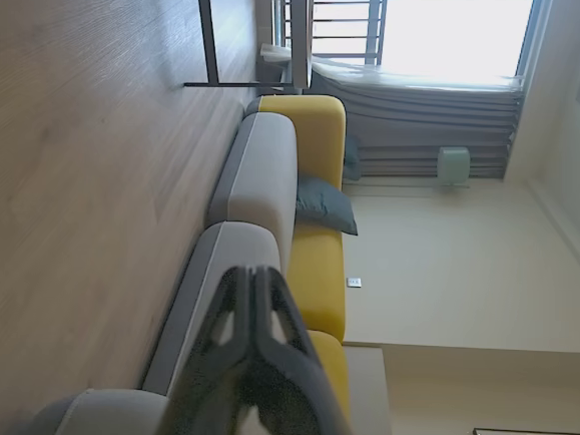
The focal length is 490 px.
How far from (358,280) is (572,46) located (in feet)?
6.813

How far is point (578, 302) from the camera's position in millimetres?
2740

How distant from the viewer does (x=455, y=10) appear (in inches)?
134.69

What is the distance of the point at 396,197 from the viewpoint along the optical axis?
368.0cm

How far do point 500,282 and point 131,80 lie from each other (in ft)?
7.927

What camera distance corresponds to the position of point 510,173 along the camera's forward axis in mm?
3768

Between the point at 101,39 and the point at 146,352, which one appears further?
the point at 146,352

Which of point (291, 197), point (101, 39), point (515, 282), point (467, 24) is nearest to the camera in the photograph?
point (101, 39)

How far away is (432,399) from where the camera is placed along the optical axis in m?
2.538

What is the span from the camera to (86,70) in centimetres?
102.5

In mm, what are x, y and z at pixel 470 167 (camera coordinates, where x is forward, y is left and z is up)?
(3792, -1363, 380)

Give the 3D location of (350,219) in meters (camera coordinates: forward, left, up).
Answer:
(2.861, -0.340, -0.008)

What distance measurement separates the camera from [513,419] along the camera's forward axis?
2.427 meters

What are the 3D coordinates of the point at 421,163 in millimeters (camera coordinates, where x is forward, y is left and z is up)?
(3815, -998, 414)

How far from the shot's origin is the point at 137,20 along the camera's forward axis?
1302 millimetres

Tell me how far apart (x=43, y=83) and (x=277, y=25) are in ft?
9.638

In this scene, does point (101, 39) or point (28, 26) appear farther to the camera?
point (101, 39)

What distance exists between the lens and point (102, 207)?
111.4cm

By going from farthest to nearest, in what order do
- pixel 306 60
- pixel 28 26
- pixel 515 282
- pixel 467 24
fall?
pixel 467 24 > pixel 515 282 > pixel 306 60 > pixel 28 26

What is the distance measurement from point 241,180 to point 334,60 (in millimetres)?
1897

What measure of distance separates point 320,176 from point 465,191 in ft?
4.311

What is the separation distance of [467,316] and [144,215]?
196.3cm

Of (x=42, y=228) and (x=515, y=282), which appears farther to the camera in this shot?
(x=515, y=282)
